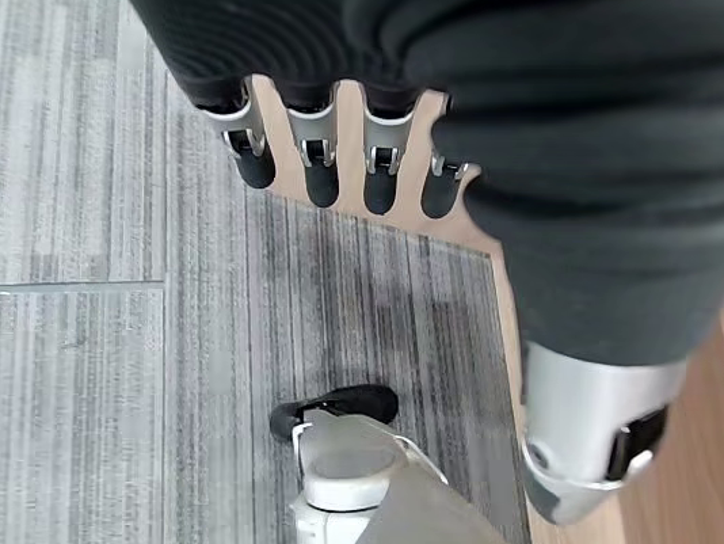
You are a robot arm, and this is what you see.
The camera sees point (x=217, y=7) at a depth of 6.4 cm.
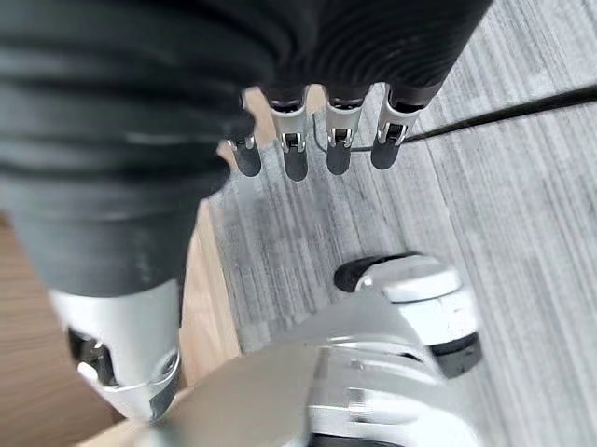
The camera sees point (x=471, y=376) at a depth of 54.0 cm.
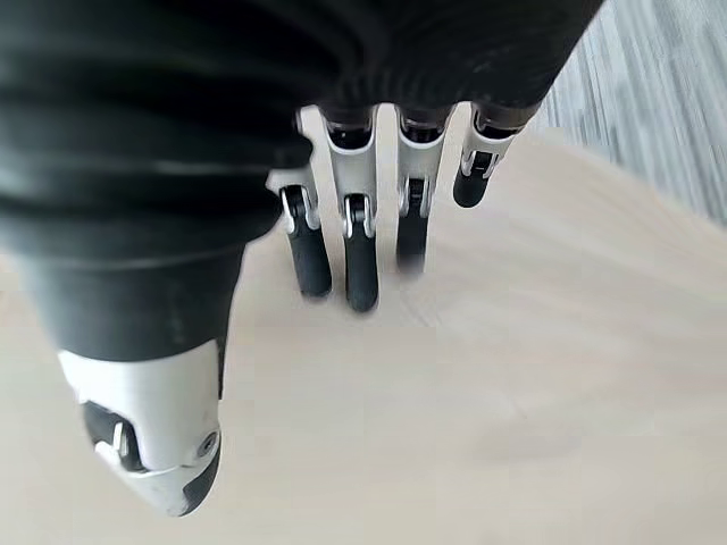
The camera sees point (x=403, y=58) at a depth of 6.4 cm.
